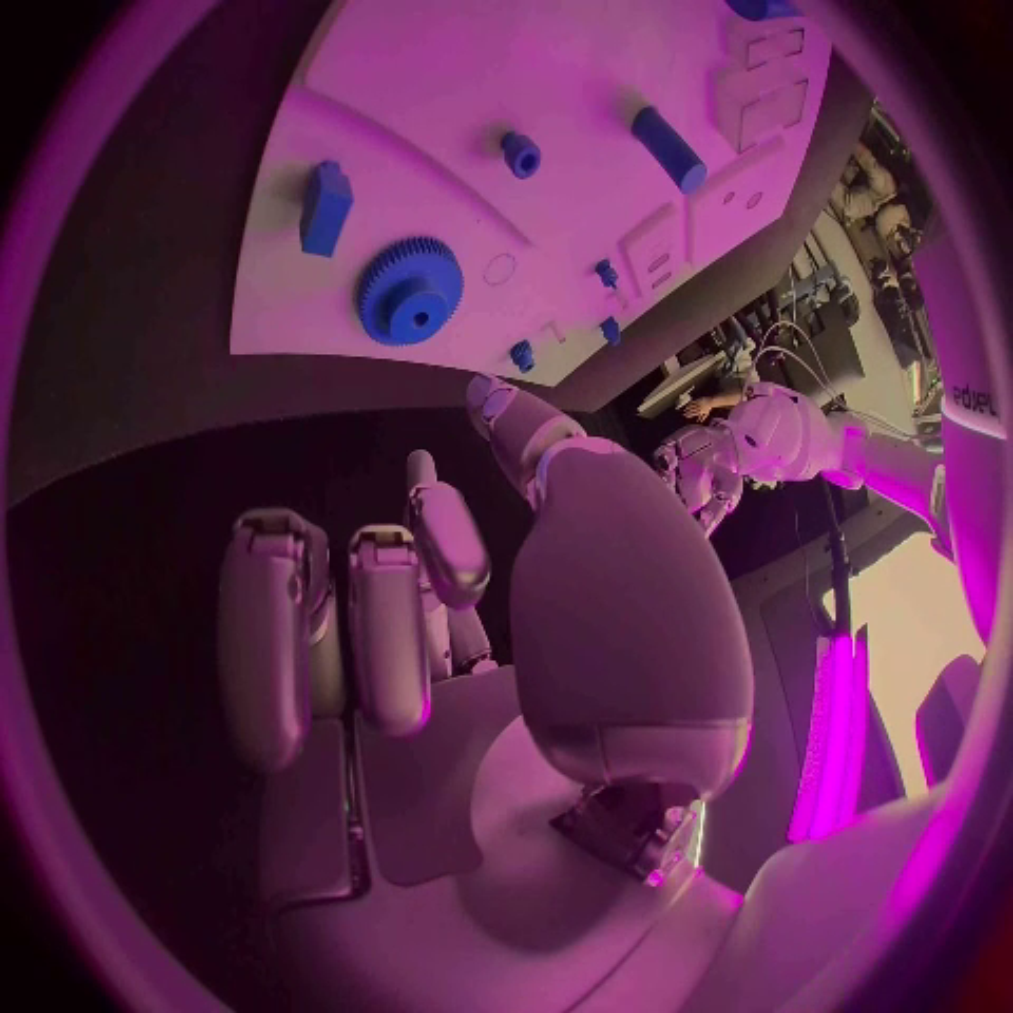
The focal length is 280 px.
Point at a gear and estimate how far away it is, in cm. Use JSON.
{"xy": [412, 292], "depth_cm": 12.5}
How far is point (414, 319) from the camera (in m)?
0.14
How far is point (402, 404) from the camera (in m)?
0.27
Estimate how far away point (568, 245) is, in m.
0.17
